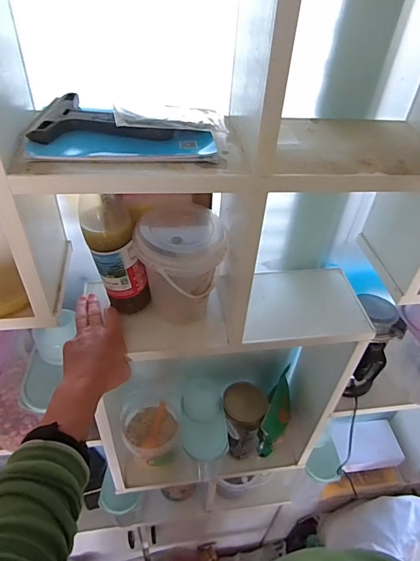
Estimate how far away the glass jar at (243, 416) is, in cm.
90.9
